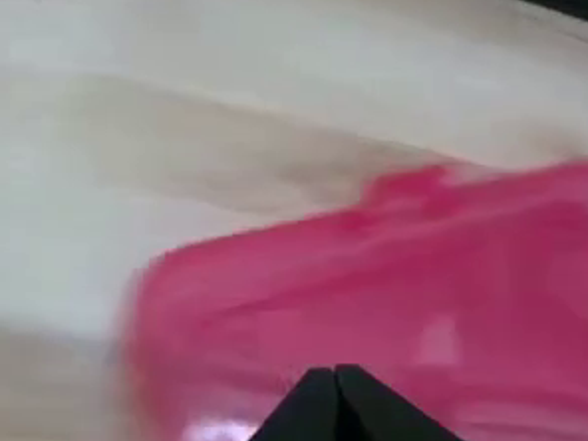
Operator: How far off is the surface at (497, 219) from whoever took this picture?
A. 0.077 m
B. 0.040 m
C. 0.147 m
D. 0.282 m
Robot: D
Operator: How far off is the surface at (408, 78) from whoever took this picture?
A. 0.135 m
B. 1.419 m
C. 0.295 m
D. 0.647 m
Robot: C
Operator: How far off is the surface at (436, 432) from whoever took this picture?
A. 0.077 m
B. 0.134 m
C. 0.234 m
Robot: A
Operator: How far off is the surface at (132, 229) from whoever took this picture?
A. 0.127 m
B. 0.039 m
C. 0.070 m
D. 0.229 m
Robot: D
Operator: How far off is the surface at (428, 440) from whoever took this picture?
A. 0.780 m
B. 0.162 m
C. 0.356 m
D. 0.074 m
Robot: D
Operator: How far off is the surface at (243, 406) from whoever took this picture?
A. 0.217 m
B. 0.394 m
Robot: A
